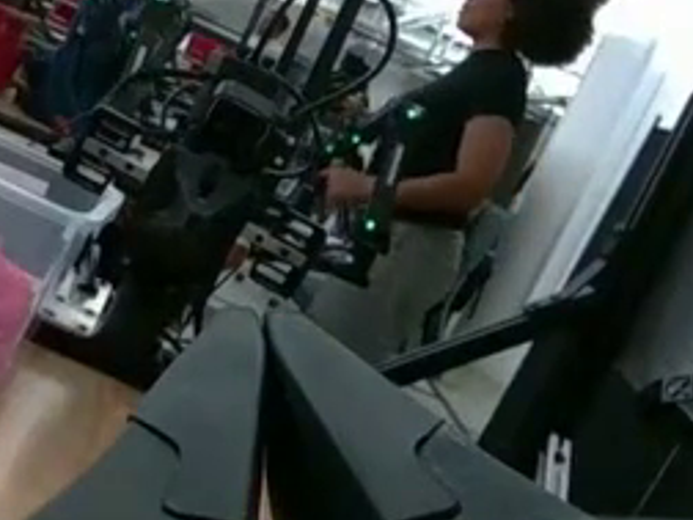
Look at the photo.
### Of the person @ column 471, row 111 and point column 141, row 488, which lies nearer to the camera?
point column 141, row 488

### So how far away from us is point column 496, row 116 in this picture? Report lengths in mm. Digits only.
2148

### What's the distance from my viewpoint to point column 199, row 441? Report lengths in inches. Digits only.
2.8

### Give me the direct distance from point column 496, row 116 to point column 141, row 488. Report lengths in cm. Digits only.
214.4

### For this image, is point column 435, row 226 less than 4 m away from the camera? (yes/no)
Yes

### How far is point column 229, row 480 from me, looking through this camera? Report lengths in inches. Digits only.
2.6

